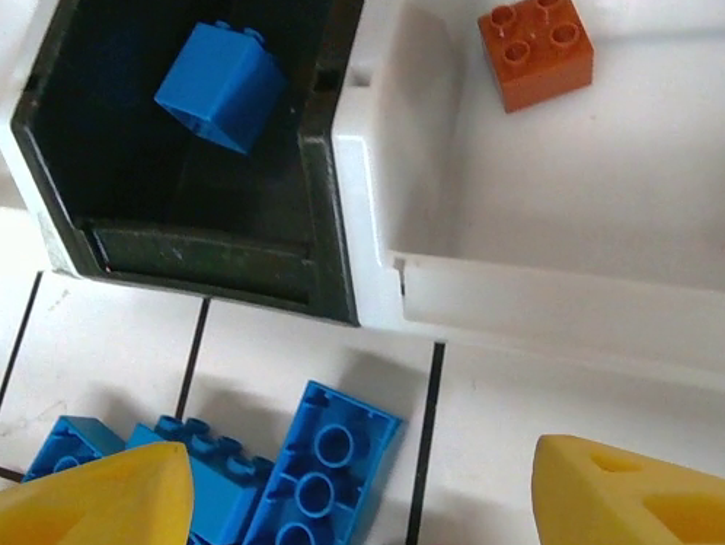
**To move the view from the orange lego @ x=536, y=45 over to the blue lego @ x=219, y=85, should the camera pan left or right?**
left

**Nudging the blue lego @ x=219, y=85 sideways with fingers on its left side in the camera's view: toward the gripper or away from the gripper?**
toward the gripper

